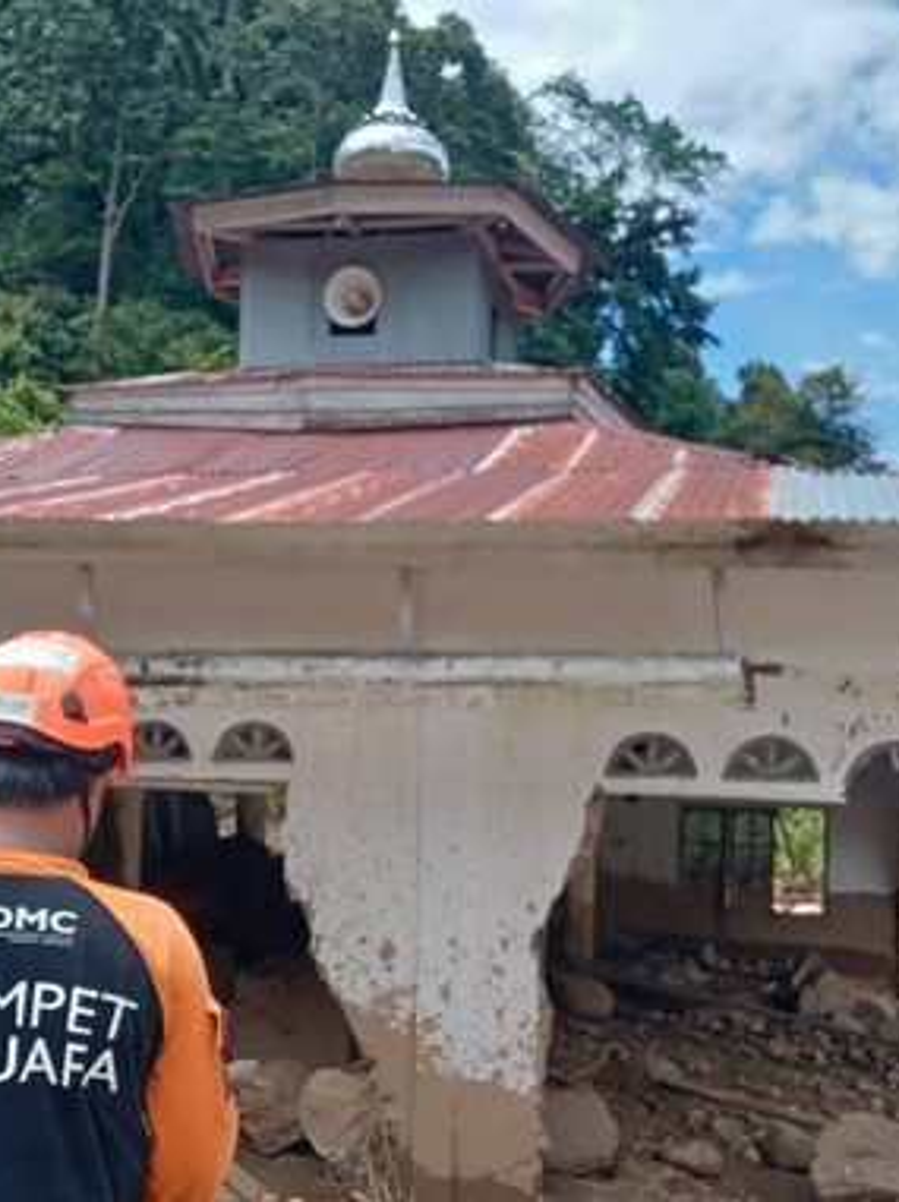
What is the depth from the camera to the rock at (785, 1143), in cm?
860.9
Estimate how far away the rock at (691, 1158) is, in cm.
841.4
